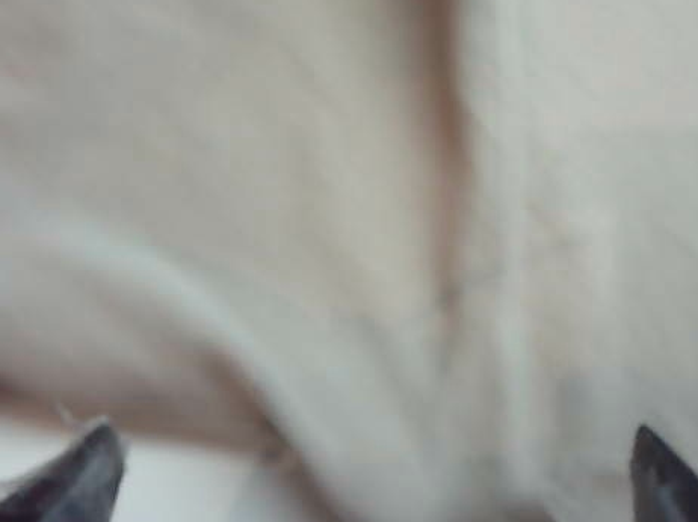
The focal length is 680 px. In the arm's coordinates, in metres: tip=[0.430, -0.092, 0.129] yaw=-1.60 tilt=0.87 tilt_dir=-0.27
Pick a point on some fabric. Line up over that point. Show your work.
Fabric: at (444, 150)
Going straight down, the gripper lands at: (302, 430)
Error right in the image ≈ 0.036 m
Error up in the image ≈ 0.080 m
Image right, in the arm's axes = (cos(yaw), sin(yaw)) = (cos(-1.60), sin(-1.60)) = (-0.029, -1.000)
Image up, in the arm's axes = (-sin(yaw), cos(yaw)) = (1.000, -0.029)
Move = error right · image right + error up · image up = 0.036 · (-0.029, -1.000) + 0.080 · (1.000, -0.029) = (0.079, -0.038) m
Target = tip + move = (0.430, -0.092) + (0.079, -0.038) = (0.509, -0.130) m
Length of the move = √(0.079² + (-0.038)²) = 0.088 m
Already lined up (within 0.02 m)? 0.088 ≥ 0.02, so no
